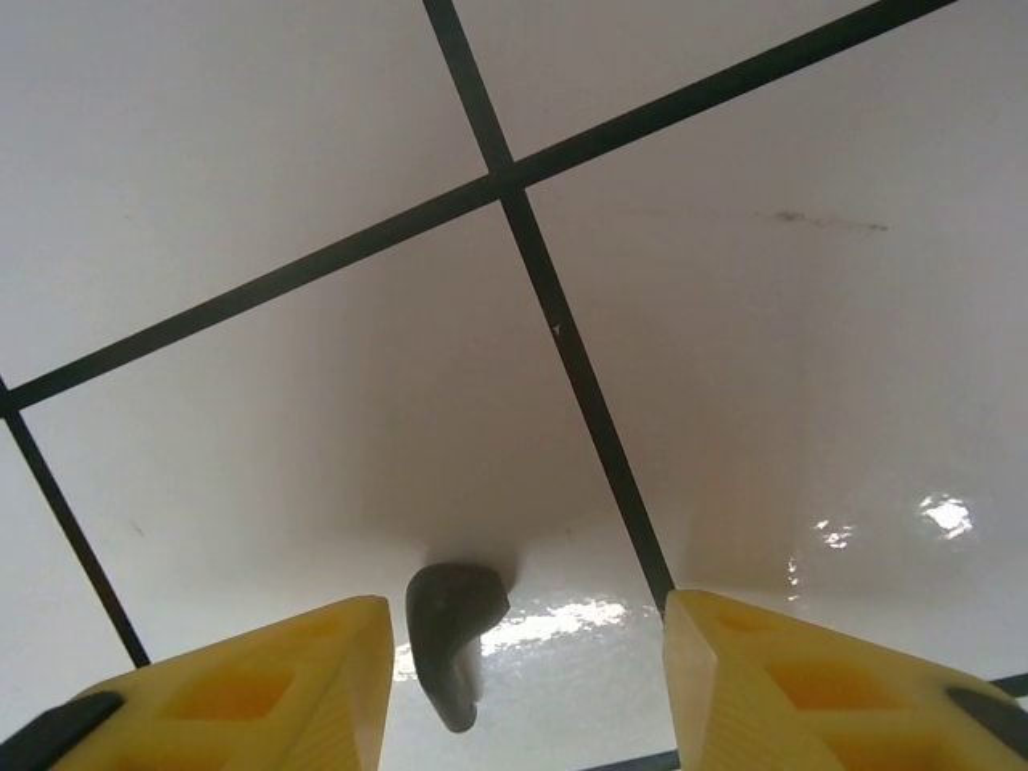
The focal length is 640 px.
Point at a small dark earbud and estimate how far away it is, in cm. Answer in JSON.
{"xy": [448, 633], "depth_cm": 9.9}
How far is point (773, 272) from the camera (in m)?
0.090
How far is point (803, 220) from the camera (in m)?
0.088
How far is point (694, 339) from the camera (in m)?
0.094
